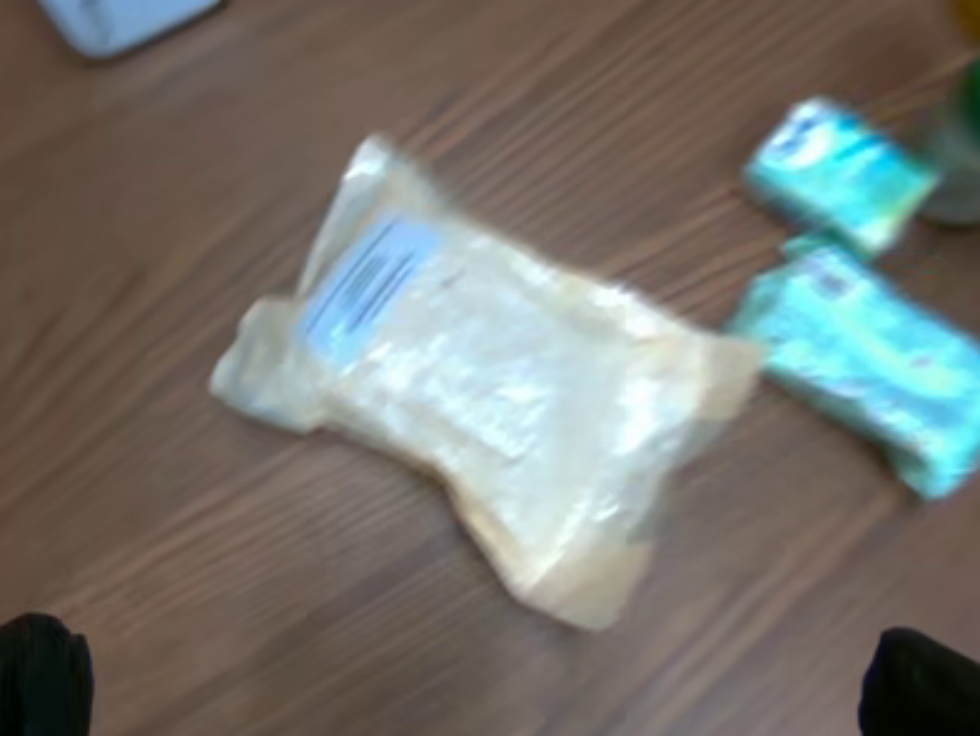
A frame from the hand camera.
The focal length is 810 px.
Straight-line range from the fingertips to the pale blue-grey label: 28.0 centimeters.
